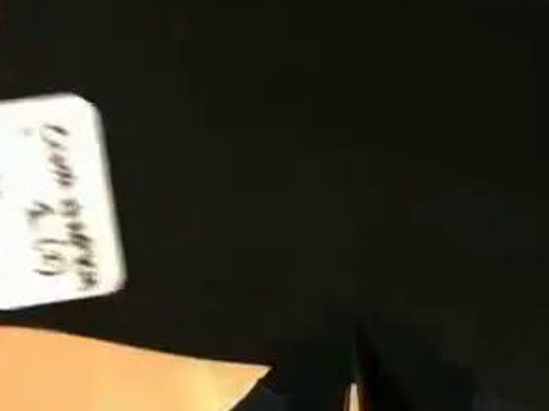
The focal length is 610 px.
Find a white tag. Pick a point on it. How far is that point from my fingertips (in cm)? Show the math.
Where the fingertips would meet: pixel (354, 337), depth ≈ 11.0 cm
White tag: pixel (34, 197), depth ≈ 15.3 cm
Forward = object depth - fingertip depth = 15.3 - 11.0 = 4.3 cm
Right of the fingertips ≈ -7.7 cm
Down from the fingertips ≈ -2.8 cm
Straight-line distance = √(forward² + right² + down²) = √(4.3² + (-7.7)² + (-2.8)²) = 9.3 cm
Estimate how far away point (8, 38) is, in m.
0.15
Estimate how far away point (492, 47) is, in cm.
14.5
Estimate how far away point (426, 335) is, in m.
0.16
